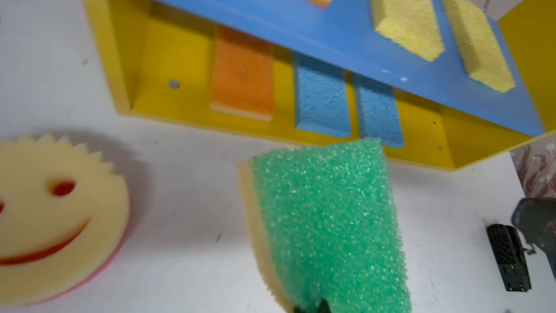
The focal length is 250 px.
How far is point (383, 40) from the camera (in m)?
0.22
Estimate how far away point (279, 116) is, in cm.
30.4
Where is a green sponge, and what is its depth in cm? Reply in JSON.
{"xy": [332, 228], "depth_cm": 9.9}
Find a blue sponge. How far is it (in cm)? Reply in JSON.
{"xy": [321, 99], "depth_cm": 32.4}
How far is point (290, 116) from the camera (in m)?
0.31
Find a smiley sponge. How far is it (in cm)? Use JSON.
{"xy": [40, 217], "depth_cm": 15.8}
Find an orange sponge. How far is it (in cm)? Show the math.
Position in the image: (243, 76)
Edges: (212, 70), (273, 76)
Apparent size = sqrt((273 - 212)^2 + (76 - 70)^2) = 61 px
True size: about 6.6 cm
Distance from the camera = focal length * true size / apparent size = 250 * 6.6 / 61 = 27.0 cm
